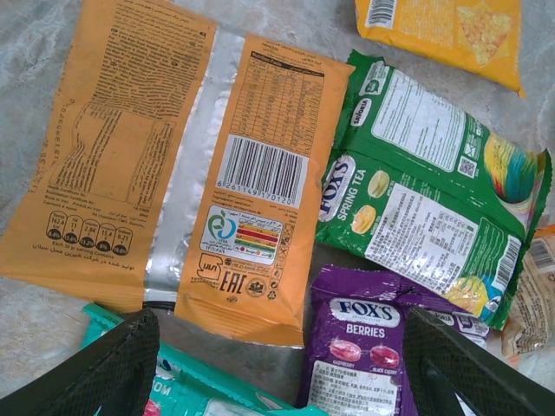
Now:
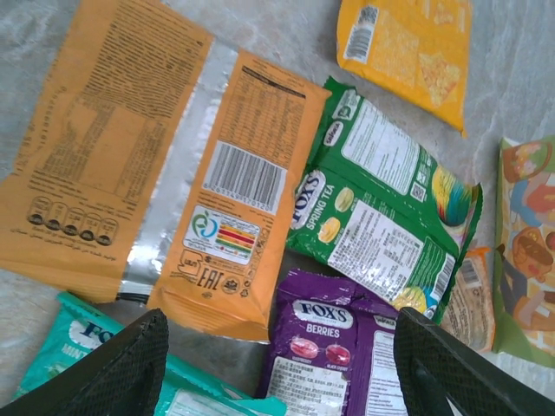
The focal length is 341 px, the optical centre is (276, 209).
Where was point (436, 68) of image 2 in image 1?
[480, 20]
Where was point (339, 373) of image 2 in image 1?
[387, 378]
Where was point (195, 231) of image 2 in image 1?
[212, 233]
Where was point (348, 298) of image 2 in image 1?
[393, 293]
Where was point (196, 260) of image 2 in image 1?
[215, 263]
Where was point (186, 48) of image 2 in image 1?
[190, 41]
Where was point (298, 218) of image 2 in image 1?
[328, 209]
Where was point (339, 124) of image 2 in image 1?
[367, 101]
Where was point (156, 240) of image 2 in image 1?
[172, 246]
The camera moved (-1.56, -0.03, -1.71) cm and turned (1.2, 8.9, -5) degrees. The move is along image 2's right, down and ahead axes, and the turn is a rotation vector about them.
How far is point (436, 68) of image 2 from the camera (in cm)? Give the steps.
Match in image 1: (480, 20)
Lens distortion: small
With the camera's turn undone = (480, 20) rotated by (-1.2, -8.9, 5) degrees = (426, 58)
Parallax in x = 426 − 436 = -10 px
Pixels from centre = 426 − 276 = 150 px
Depth = (focal length × move right − pixels from centre × move ahead) ÷ parallax = (341 × (-1.56) − 150 × (-1.71)) ÷ (-10) = (-531.96 − (-256.5)) ÷ (-10) = -275.46 ÷ (-10) = 27.5 cm
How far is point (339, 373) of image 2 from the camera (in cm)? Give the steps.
Match in image 1: (387, 378)
Lens distortion: small
With the camera's turn undone = (387, 378) rotated by (-1.2, -8.9, 5) degrees = (317, 388)
Parallax in x = 317 − 339 = -22 px
Pixels from centre = 317 − 276 = 41 px
Depth = (focal length × move right − pixels from centre × move ahead) ÷ parallax = (341 × (-1.56) − 41 × (-1.71)) ÷ (-22) = (-531.96 − (-70.11)) ÷ (-22) = -461.85 ÷ (-22) = 21.0 cm
